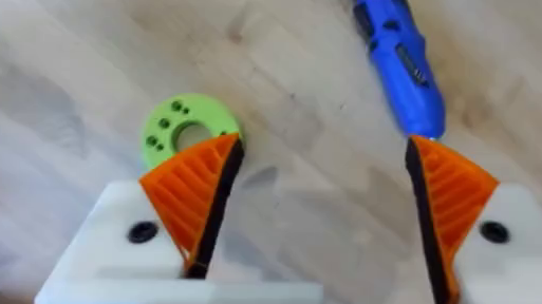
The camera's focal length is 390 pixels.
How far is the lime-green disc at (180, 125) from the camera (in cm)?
34.3
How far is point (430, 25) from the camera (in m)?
0.417
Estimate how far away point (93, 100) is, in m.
0.361
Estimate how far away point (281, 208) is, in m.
0.372
